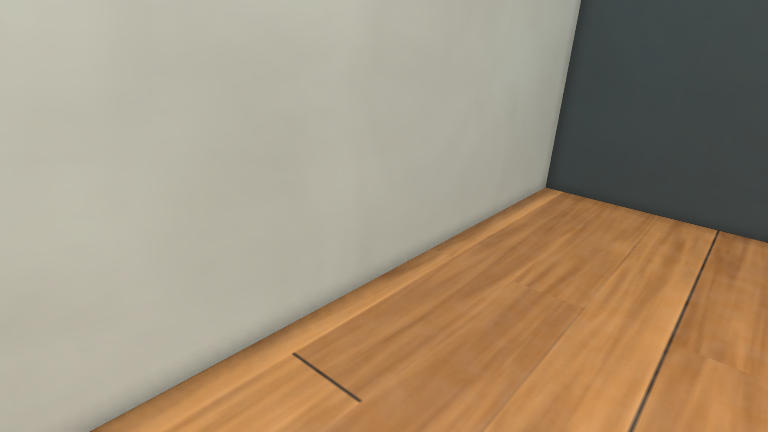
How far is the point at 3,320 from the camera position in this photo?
1.427 ft

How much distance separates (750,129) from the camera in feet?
3.664

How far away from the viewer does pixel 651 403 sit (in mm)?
618

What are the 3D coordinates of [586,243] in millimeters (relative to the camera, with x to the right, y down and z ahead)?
(492, 67, 1099)

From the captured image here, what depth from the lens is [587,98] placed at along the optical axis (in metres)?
1.343

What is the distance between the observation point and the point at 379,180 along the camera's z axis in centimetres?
81.7

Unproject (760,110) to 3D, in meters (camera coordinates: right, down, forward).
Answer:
(0.912, -0.256, 1.095)

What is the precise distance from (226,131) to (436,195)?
0.528 m

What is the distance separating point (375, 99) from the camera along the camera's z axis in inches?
29.46

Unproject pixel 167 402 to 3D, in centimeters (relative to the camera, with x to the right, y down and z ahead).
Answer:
(-27.8, 23.9, 58.0)

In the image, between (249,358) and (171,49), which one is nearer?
(171,49)

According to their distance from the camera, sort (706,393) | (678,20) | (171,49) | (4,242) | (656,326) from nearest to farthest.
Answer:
(4,242) → (171,49) → (706,393) → (656,326) → (678,20)

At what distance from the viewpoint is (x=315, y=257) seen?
745mm

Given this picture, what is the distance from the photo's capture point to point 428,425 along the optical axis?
566mm

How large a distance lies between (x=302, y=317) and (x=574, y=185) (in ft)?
3.399

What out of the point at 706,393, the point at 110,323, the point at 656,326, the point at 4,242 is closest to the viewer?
the point at 4,242

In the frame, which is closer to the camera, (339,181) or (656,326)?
(339,181)

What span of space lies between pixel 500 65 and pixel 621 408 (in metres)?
0.743

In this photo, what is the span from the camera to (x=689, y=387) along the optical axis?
650mm

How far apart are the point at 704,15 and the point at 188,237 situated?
4.221ft

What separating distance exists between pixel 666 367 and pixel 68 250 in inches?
31.88

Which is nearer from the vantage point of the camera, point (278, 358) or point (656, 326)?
point (278, 358)

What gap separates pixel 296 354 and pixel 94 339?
26.7 cm
